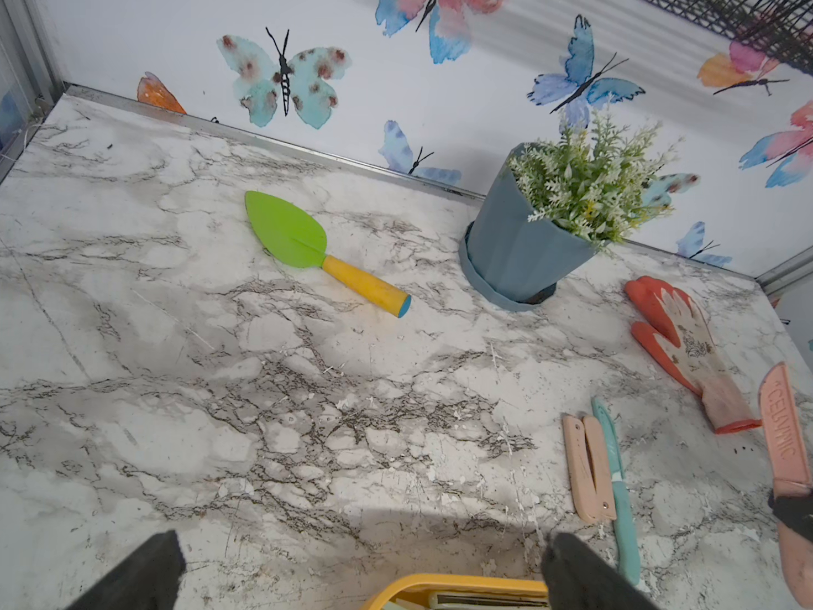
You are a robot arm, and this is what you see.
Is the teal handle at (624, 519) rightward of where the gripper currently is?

Yes

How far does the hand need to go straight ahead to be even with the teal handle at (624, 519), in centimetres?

19

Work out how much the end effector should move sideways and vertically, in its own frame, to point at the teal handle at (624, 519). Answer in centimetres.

26 right, 23 down

